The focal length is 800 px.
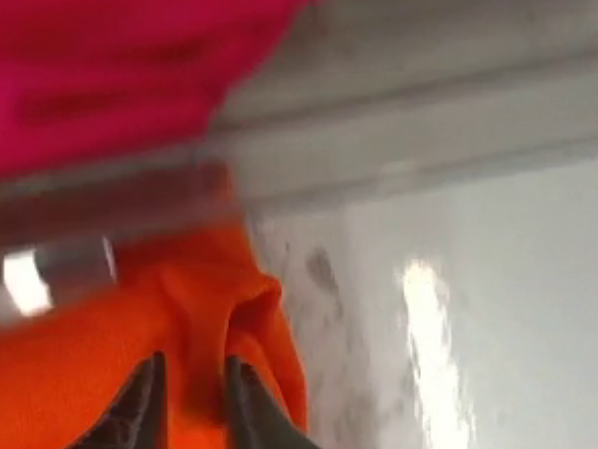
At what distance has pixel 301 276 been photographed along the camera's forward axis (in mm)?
235

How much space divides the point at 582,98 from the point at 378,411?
123mm

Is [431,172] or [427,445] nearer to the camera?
[431,172]

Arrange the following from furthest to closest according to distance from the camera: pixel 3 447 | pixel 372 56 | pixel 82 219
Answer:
pixel 372 56, pixel 3 447, pixel 82 219

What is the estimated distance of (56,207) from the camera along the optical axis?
0.488 feet

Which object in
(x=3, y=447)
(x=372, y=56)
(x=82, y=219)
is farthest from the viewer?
(x=372, y=56)

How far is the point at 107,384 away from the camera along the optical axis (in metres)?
0.172

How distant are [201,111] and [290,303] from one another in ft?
0.287

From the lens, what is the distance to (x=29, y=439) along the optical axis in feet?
0.560

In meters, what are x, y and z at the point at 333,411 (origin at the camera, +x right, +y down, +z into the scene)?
(0.010, 0.056, 0.239)

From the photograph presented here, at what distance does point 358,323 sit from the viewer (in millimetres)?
237

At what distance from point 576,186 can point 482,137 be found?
9.9 centimetres

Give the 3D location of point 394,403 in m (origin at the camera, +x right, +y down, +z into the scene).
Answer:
(0.028, 0.053, 0.239)

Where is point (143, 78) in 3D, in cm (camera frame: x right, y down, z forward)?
(-3.2, -3.0, 16.1)

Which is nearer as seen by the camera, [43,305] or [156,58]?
[43,305]

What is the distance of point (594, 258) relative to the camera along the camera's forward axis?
0.236 metres

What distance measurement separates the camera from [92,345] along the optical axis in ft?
0.562

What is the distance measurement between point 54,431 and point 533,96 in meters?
0.120

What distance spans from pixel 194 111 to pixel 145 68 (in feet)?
0.045

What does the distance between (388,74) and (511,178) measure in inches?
1.79

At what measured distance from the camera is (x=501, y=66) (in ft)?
0.757

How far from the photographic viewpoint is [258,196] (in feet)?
0.475

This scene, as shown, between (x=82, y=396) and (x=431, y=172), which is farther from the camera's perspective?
(x=82, y=396)
